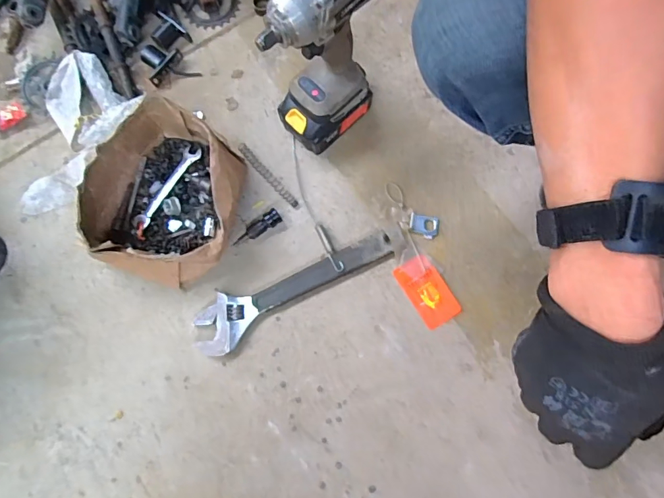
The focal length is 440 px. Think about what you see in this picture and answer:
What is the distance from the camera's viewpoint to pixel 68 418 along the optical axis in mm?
549

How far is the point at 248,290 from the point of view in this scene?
0.569 metres

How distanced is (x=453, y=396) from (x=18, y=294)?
58.2cm

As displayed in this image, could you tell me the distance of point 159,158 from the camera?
0.607 metres

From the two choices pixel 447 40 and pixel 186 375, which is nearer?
pixel 447 40

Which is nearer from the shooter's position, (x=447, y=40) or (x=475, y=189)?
(x=447, y=40)

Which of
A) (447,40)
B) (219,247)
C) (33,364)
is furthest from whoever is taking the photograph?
(33,364)

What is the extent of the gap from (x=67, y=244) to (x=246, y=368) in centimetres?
29.8

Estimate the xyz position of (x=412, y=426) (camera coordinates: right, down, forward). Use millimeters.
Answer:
(98, 216, 534)

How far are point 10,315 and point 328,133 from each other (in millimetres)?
481

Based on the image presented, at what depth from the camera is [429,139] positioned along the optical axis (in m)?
0.616

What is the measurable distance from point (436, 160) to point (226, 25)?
37.7 centimetres

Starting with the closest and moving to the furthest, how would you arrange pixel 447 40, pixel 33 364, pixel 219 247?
pixel 447 40 < pixel 219 247 < pixel 33 364

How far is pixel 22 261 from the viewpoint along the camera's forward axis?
0.594 meters

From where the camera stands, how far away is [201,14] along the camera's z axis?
26.28 inches

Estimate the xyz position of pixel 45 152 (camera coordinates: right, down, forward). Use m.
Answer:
(-0.409, -0.138, 0.627)

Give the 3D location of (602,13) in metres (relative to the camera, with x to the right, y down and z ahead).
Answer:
(0.123, -0.107, 0.200)

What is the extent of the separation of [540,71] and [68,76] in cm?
63.7

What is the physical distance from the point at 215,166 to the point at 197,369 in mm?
254

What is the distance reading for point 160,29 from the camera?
639mm

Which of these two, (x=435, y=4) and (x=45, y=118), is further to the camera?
(x=45, y=118)

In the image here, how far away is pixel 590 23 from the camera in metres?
0.203

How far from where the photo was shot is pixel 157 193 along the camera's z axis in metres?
0.595
